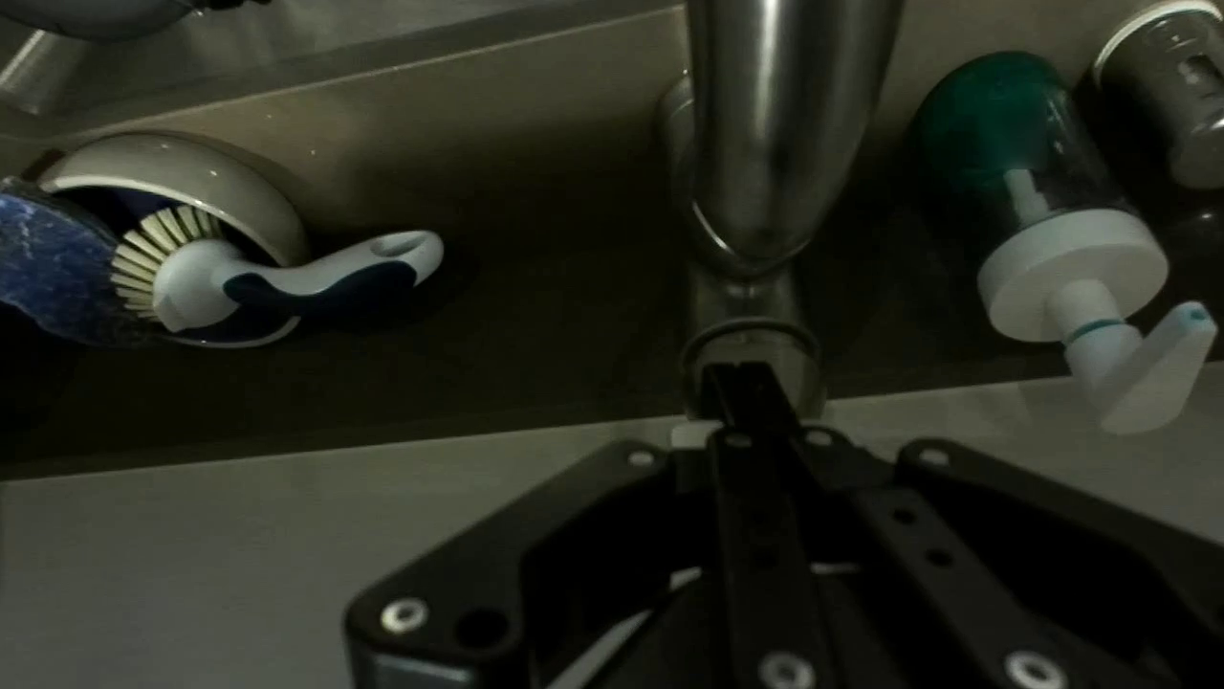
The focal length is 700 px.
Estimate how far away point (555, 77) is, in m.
0.32
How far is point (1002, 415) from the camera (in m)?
0.33
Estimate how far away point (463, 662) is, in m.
0.09
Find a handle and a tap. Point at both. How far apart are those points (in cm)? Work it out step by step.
Handle: at (384, 264), depth ≈ 35.3 cm
Tap: at (788, 54), depth ≈ 10.6 cm
Difference in the image plane ≈ 14.2 cm
Depth difference = 35.3 - 10.6 = 24.7 cm
Total distance = √(difference in the image plane² + depth difference²) = √(14.2² + 24.7²) = 28.5 cm
